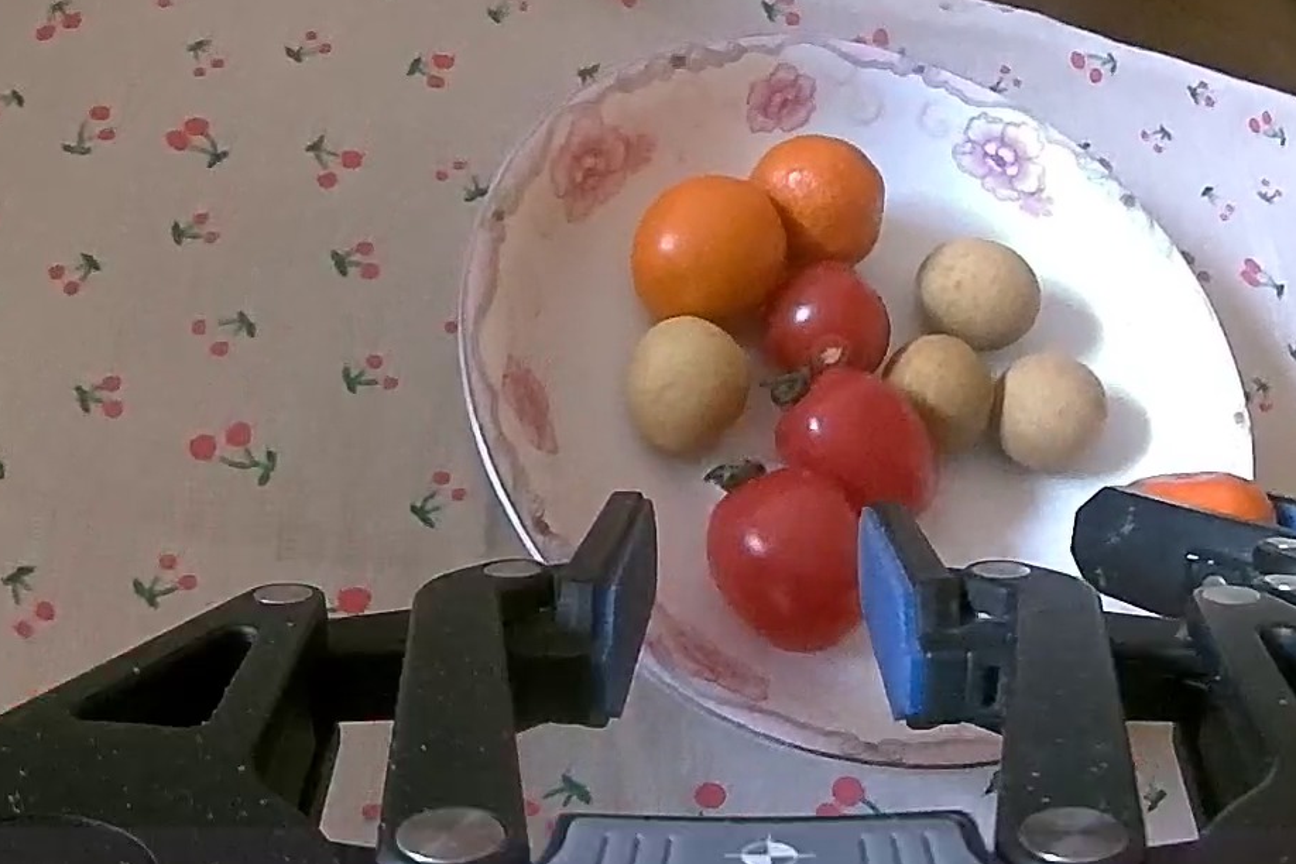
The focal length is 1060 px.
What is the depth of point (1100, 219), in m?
0.280
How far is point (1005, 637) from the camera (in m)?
0.099
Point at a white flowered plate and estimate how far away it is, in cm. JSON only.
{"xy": [547, 322], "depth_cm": 22.1}
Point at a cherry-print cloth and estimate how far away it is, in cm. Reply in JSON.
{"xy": [52, 259], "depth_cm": 20.7}
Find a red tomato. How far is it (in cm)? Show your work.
Position in the image: (782, 532)
Endpoints: (781, 469), (783, 648)
Size in the image = sqrt((783 - 781)**2 + (648 - 469)**2) = 179 px
True size ~ 3.5 cm
Depth = focal length * true size / size in the image = 1060 * 3.5 / 179 = 20.7 cm
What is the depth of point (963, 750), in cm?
18.1
